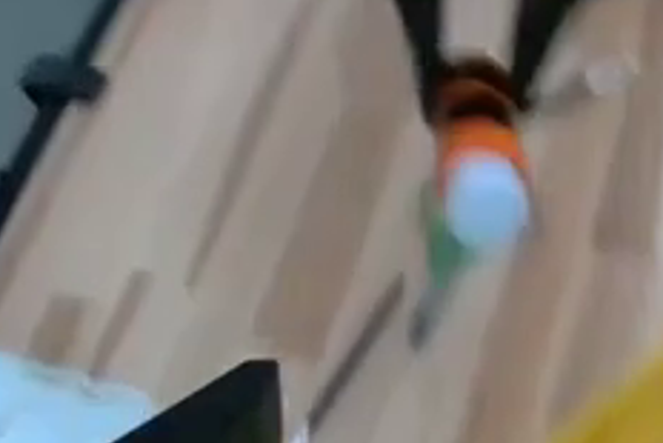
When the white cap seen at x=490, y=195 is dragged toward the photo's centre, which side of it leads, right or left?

left

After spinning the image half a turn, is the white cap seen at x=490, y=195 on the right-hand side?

no

